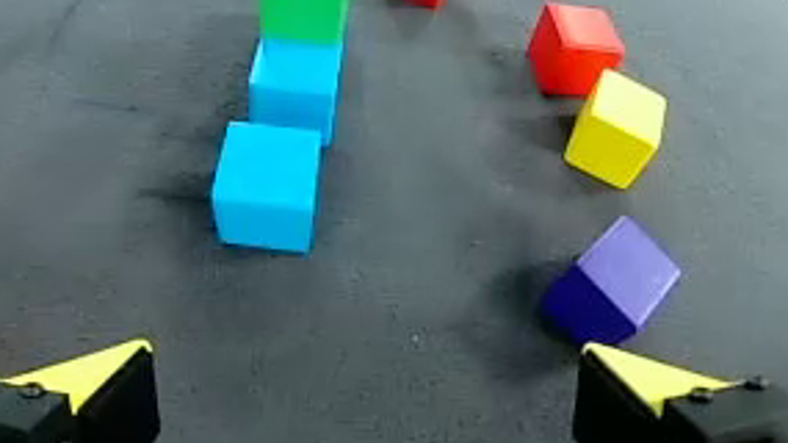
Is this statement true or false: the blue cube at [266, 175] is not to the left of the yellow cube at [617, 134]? false
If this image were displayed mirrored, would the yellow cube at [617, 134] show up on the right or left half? left
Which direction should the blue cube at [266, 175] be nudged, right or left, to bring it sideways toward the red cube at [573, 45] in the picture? right
